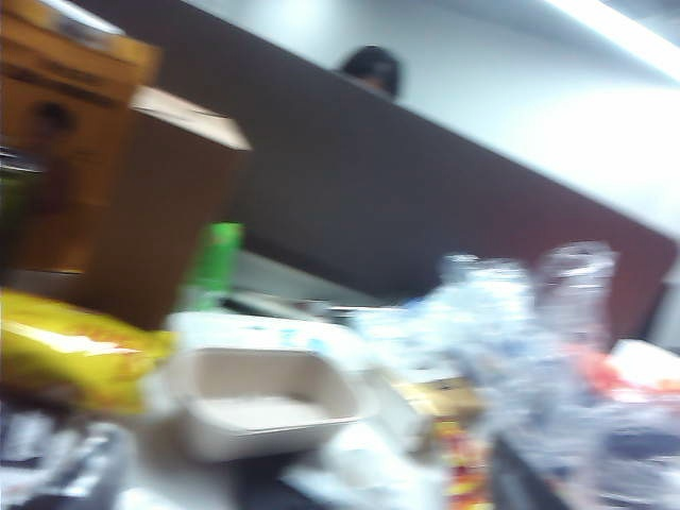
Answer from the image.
Operator: Along the gripper's forward direction, how far do the fingertips have left to the bowl located at (266,398)?
Options: 92cm | 53cm | 30cm
Robot: 30cm
Operator: Estimate the left/right move needed to align the gripper with the bowl located at (266,398).
Options: left by 8cm | right by 8cm
Robot: left by 8cm
